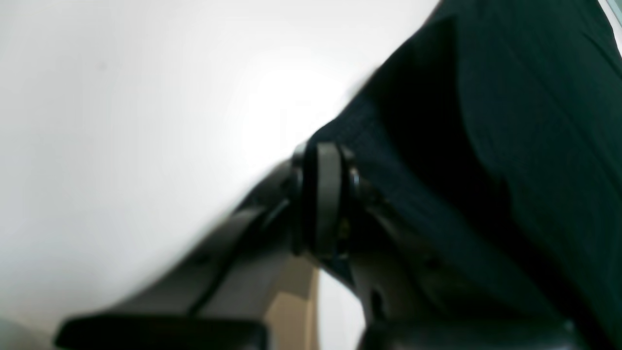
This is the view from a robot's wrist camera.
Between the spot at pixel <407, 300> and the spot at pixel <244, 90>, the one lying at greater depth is the spot at pixel <244, 90>.
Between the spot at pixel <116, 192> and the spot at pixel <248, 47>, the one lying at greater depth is the spot at pixel <248, 47>.
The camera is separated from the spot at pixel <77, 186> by 9.2 cm.
